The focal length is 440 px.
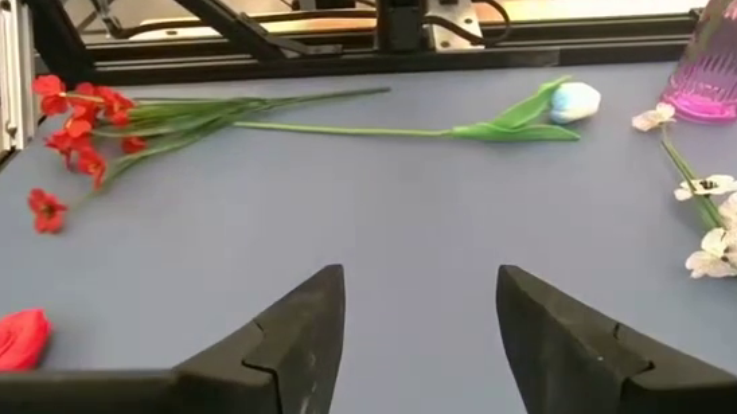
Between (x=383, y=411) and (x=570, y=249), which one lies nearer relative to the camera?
(x=383, y=411)

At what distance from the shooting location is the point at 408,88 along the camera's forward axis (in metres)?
0.433

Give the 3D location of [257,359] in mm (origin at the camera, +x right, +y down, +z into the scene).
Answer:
(-16, 22, 61)

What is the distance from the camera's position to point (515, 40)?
458 mm

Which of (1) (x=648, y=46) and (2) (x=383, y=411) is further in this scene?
(1) (x=648, y=46)

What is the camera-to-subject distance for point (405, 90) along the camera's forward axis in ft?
1.415

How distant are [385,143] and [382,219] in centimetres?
9.1

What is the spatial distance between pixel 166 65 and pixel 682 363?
20.32 inches

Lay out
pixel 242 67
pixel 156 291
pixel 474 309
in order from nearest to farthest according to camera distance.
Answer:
pixel 474 309 → pixel 156 291 → pixel 242 67

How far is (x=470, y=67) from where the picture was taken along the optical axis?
448 millimetres

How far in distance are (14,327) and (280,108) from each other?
0.875 feet

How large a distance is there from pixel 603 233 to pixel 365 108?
234mm

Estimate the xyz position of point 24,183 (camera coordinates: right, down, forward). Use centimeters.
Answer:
(-29.1, -2.0, 37.5)

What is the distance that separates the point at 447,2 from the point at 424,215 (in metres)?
0.292

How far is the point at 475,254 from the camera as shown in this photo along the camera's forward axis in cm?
28.5

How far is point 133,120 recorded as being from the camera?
37.5 centimetres

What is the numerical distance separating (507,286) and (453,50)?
39.8 cm

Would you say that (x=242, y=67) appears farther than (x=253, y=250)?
Yes

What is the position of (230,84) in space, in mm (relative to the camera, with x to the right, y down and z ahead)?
(-144, -129, 461)

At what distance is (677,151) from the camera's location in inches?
13.42

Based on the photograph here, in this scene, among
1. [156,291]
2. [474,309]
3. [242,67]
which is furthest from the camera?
[242,67]

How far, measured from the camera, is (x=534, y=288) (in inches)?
3.49

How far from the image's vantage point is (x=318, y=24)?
20.42 inches
